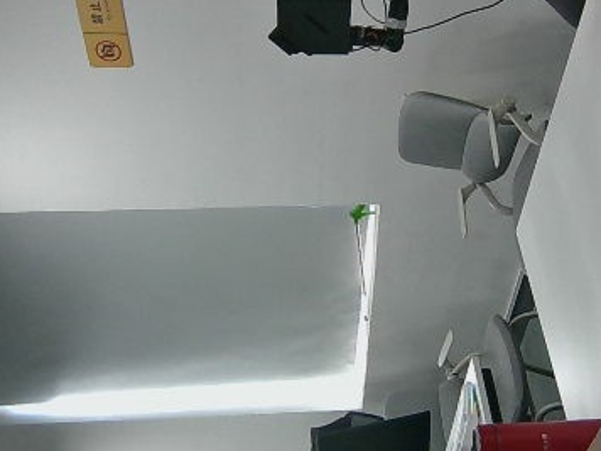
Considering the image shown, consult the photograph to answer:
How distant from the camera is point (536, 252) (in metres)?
1.641

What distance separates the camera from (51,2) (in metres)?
2.700

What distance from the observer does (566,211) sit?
1.449 m

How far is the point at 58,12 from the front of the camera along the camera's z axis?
2.733 metres

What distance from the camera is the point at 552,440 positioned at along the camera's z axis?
1280 millimetres

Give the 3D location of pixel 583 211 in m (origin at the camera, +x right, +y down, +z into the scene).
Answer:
(0.512, -0.024, 1.371)

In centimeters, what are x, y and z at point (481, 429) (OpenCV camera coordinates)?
(30.7, 34.6, 130.5)

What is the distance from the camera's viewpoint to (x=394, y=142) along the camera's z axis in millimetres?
3191

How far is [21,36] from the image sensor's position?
2.798 meters

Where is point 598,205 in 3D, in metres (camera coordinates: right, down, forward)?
(0.512, -0.035, 1.301)

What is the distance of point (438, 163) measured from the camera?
9.307ft

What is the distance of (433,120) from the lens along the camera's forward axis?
264.8cm
